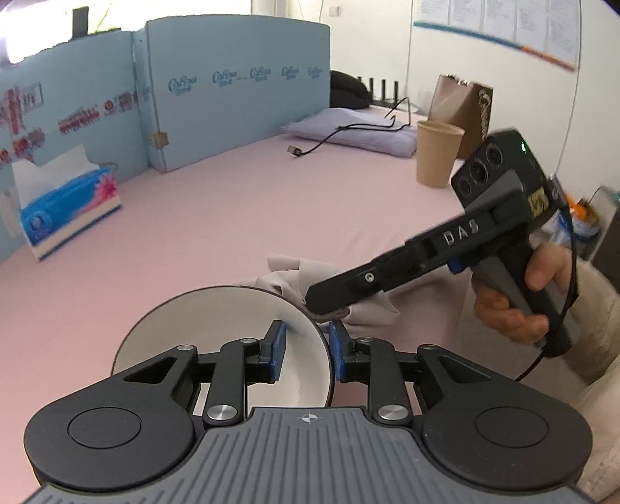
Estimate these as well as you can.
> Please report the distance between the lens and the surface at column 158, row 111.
about 0.372 m
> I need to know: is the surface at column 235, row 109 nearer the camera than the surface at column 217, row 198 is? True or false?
false
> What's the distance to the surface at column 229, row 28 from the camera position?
about 0.380 m
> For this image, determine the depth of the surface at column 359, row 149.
about 0.535 m
